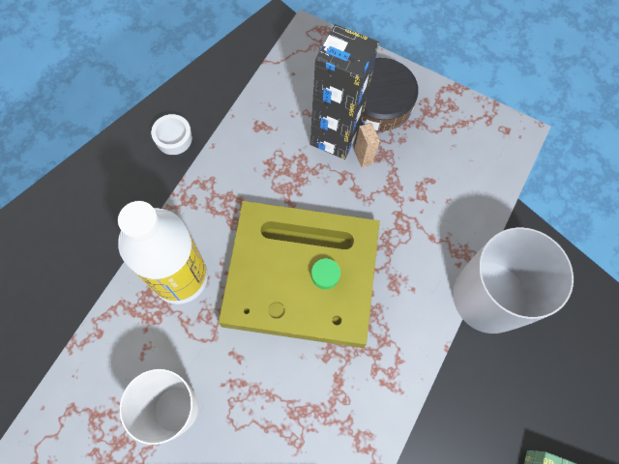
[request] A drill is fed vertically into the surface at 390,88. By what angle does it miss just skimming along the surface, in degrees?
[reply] approx. 90°
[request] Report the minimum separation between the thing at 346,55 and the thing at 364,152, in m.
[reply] approx. 0.005 meters
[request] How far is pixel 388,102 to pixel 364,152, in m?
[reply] approx. 0.071 meters
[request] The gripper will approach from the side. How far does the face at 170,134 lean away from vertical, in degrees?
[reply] approx. 90°
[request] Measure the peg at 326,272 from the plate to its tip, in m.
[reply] approx. 0.013 meters
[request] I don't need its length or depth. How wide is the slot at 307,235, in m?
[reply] approx. 0.020 meters
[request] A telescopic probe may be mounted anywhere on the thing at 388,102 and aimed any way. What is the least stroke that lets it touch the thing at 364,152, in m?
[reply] approx. 0.023 meters
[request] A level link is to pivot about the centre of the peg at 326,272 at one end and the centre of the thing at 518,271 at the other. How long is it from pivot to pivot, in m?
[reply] approx. 0.182 meters
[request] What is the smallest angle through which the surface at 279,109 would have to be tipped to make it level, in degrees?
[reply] approx. 0°
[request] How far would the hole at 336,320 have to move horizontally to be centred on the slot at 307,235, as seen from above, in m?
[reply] approx. 0.097 meters
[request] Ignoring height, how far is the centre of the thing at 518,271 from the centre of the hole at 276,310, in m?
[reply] approx. 0.232 meters
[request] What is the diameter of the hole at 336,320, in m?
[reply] approx. 0.010 meters
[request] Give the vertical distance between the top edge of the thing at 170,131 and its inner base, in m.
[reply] approx. 0.014 meters
